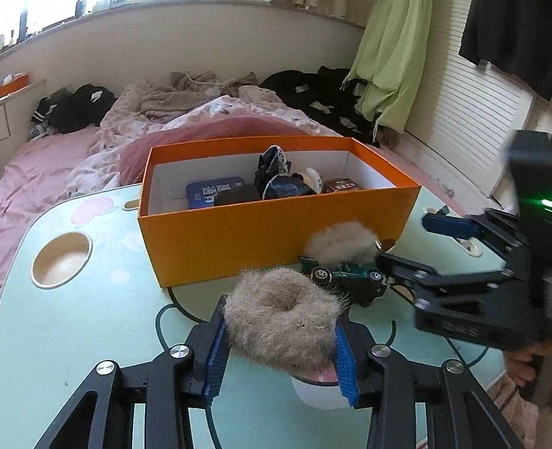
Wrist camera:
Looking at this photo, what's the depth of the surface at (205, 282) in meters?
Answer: That's 0.191 m.
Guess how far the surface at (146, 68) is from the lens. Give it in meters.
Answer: Roughly 0.965 m from the viewpoint.
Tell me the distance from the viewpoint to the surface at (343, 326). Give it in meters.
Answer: Estimated at 0.092 m.
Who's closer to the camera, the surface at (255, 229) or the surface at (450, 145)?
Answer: I'd say the surface at (255, 229).
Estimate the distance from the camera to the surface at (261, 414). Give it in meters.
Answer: Its depth is about 0.118 m.
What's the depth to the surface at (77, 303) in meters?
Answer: Approximately 0.152 m.
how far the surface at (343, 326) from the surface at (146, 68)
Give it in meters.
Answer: Straight line: 1.365 m.
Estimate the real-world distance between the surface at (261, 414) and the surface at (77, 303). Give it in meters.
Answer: ~0.162 m
